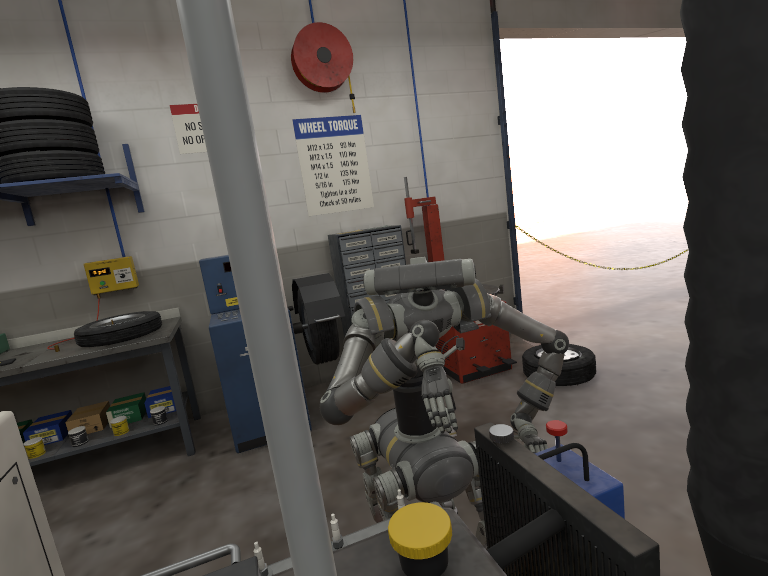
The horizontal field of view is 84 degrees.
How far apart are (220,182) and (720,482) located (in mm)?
644

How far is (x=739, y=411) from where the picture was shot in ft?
1.592

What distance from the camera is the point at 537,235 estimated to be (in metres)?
13.595

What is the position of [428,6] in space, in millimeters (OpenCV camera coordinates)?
(397, -2508, 3799)

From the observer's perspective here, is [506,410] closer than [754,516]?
No

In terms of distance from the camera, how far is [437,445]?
1588 mm

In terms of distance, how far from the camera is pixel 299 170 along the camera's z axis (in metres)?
3.595

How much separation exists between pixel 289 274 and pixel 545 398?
2633 millimetres

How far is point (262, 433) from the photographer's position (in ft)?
9.519

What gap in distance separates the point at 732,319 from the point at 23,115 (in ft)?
11.039

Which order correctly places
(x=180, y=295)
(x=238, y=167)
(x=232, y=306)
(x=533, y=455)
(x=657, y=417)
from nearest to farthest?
(x=238, y=167), (x=533, y=455), (x=657, y=417), (x=232, y=306), (x=180, y=295)

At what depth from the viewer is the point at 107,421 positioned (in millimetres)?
3053

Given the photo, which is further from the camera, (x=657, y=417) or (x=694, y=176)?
(x=657, y=417)

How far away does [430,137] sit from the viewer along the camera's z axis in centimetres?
395.6

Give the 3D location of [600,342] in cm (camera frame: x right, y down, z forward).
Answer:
(199.1, 50.1, 392.1)

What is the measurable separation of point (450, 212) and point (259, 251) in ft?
13.291

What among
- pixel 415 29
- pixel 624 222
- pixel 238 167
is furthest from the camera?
pixel 624 222

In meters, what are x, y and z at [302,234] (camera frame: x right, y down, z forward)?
(-0.701, -0.460, 3.668)

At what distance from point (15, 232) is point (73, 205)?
1.339 ft

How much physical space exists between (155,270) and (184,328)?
1.666 ft

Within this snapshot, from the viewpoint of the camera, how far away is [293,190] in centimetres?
359.8

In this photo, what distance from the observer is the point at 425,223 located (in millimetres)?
3936

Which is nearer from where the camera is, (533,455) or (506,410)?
(533,455)
